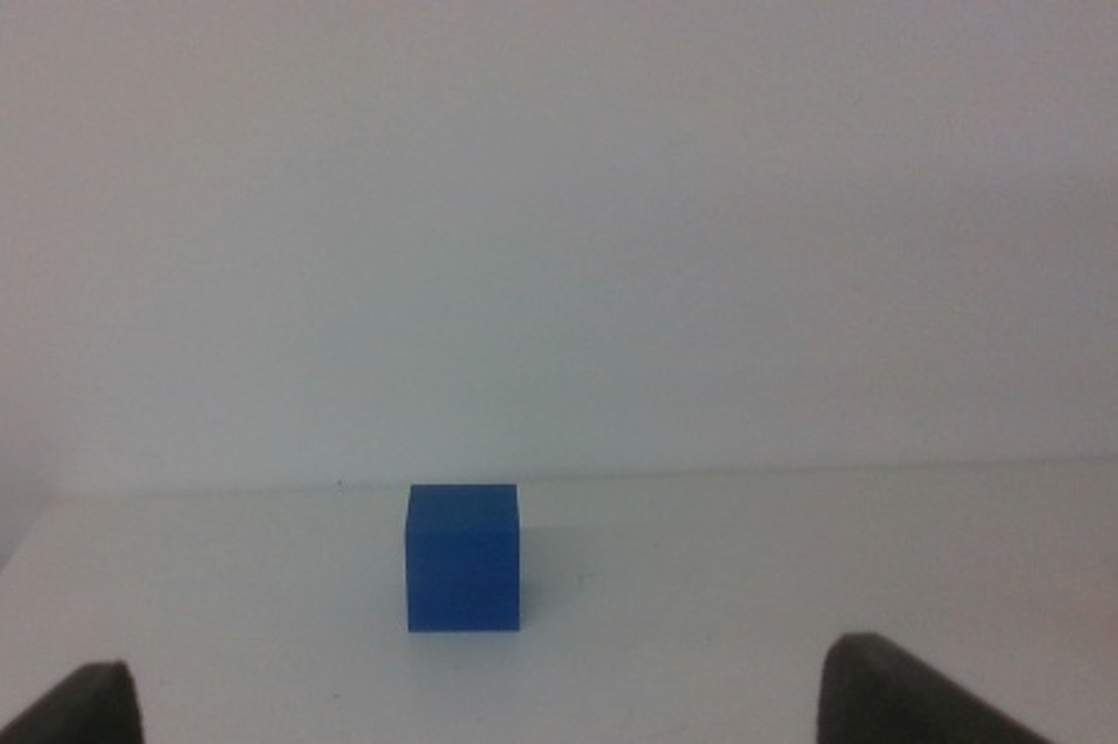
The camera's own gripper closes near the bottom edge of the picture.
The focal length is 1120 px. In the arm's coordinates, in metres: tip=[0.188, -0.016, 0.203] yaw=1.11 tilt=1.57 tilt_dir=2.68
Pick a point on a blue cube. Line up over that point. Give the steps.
Blue cube: at (461, 530)
Spot straight below the gripper: below the image
Gap right in the image ≈ 0.000 m
Gap up in the image ≈ 0.336 m
Image right, in the arm's axes = (cos(yaw), sin(yaw)) = (cos(1.11), sin(1.11)) = (0.445, 0.896)
Image up, in the arm's axes = (-sin(yaw), cos(yaw)) = (-0.896, 0.445)
Move = gap right × image right + gap up × image up = 0.000 × (0.445, 0.896) + 0.336 × (-0.896, 0.445) = (-0.301, 0.150) m
New position = tip + move = (0.188, -0.016) + (-0.301, 0.150) = (-0.113, 0.134) m
Length of the move = √((-0.301)² + 0.150²) = 0.336 m
Lined up to begin with (within 0.02 m)? 0.336 ≥ 0.02, so no
